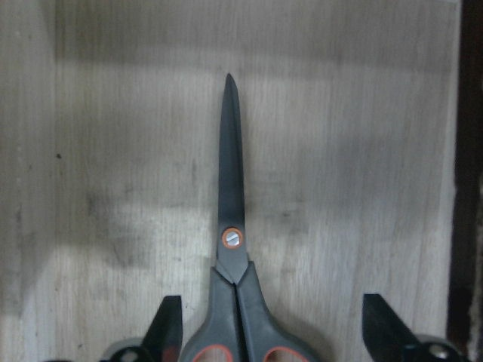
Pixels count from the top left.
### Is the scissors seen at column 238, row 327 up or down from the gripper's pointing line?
Down

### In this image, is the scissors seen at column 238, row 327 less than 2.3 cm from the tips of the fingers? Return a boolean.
False

